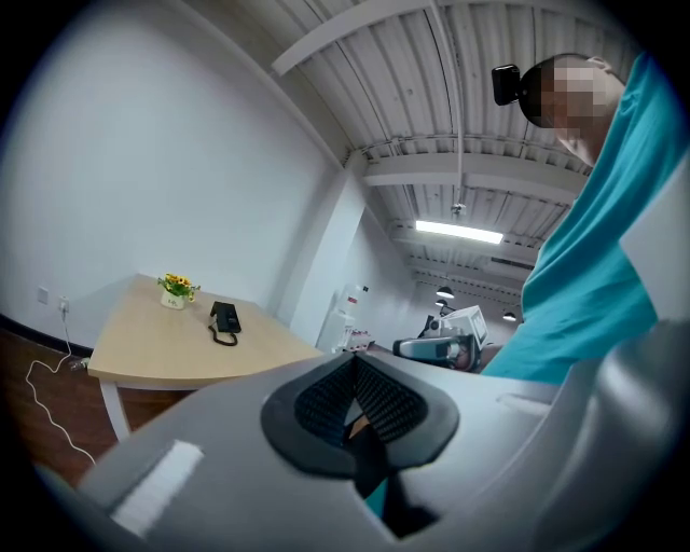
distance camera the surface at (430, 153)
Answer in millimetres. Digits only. 1411
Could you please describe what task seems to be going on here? A person in a teal top seems to be operating or handling gripper equipment near a table, though the exact task isn't clear.
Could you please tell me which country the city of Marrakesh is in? Marrakesh is in Morocco.
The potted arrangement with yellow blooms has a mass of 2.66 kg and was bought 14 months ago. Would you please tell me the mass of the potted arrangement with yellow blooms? The potted arrangement has a mass of 2.66 kg.
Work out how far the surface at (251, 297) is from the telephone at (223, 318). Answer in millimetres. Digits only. 764
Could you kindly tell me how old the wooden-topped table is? Sorry, the photo can't show that.
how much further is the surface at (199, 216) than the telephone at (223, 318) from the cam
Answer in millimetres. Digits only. 242
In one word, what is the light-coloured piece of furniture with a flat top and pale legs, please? Table
